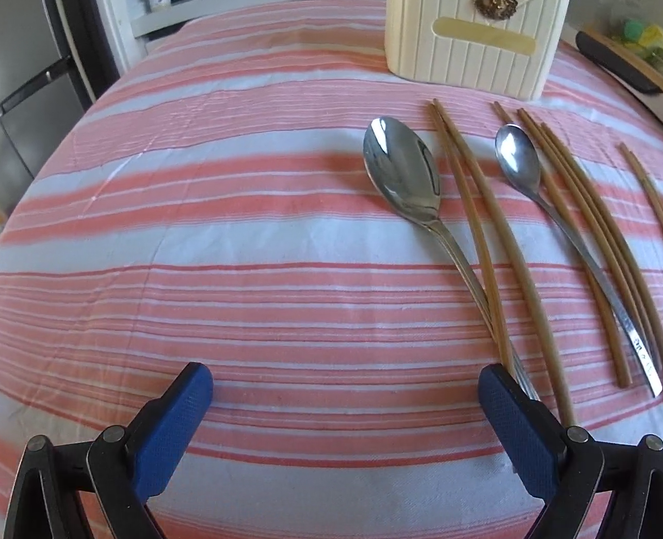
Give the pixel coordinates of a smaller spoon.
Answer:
[519, 158]

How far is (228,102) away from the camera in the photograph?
0.754ft

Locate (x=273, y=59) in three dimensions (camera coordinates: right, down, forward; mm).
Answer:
(-63, -220, 278)

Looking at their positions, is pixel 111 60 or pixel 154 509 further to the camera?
pixel 111 60

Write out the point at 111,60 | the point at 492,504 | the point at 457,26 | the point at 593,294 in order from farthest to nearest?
the point at 111,60
the point at 457,26
the point at 593,294
the point at 492,504

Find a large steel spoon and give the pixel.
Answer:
[406,176]

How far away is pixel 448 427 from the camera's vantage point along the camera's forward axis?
0.325 feet

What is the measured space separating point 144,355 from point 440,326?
12.6cm

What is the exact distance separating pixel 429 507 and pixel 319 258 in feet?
0.36

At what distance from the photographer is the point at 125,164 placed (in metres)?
0.20

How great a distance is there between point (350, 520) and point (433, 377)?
0.200ft

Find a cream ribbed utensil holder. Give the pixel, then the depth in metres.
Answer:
(475, 47), 0.205 metres

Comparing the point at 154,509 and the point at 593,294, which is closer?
the point at 154,509

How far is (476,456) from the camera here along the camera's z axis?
9.2cm

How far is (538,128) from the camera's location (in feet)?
0.66

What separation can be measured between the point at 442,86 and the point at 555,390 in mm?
251

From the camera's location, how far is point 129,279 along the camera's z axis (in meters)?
0.14

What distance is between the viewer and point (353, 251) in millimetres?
144

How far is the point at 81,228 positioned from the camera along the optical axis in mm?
163

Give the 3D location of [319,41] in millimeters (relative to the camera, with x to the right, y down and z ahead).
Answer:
(-17, -270, 307)
